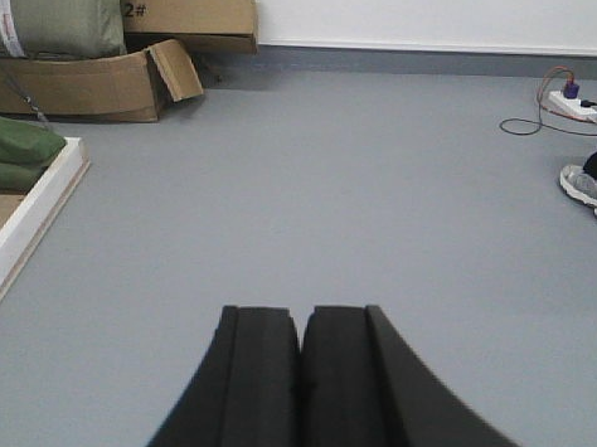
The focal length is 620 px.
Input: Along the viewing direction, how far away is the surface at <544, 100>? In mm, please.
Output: The camera is 2463 mm from the surface at <544, 100>.
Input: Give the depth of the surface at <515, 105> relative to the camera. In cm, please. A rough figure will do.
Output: Depth: 243 cm.
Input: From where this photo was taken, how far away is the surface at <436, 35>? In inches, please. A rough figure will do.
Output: 102 in or so.
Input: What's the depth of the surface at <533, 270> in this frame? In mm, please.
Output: Its depth is about 1601 mm.
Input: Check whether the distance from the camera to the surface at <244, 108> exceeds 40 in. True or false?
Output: True.
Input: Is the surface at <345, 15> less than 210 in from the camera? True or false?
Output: True.
